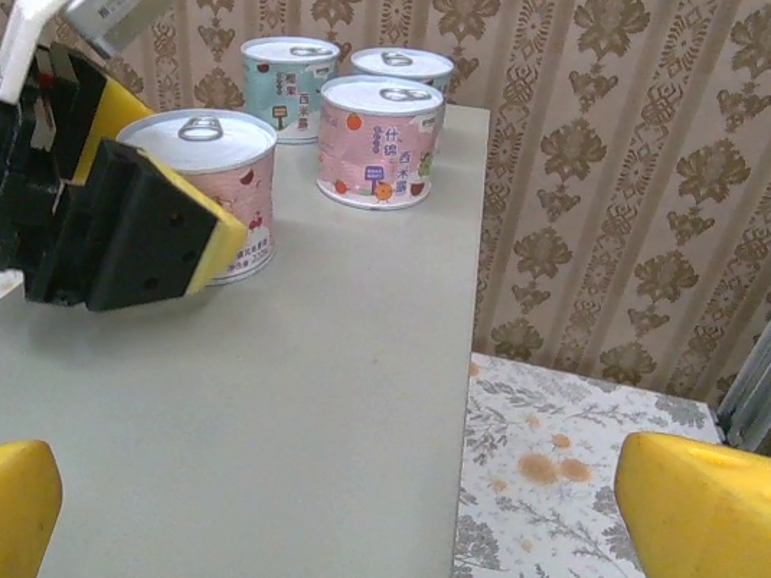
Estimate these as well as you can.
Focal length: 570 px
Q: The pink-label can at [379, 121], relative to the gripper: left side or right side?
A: Right.
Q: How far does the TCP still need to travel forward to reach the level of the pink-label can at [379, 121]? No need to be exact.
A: 25 centimetres.
